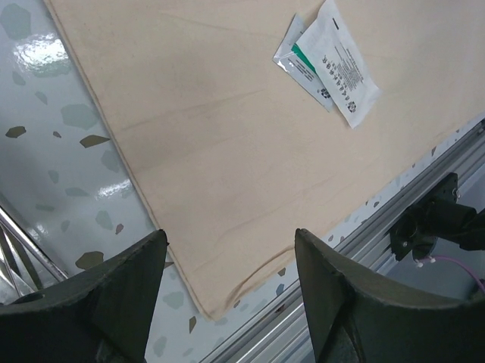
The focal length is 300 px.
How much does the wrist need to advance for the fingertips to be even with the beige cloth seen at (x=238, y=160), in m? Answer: 0.114 m
